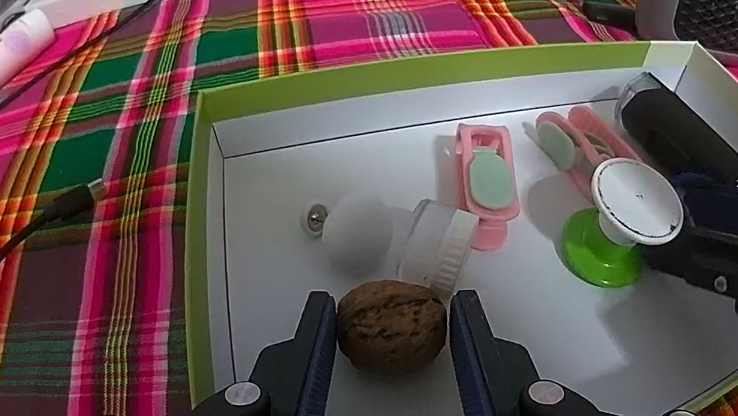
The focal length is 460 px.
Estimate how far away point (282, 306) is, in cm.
13.8
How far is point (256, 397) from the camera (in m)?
0.075
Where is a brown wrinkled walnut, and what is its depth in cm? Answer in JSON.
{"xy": [389, 322], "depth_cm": 11.0}
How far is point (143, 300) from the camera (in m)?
0.137
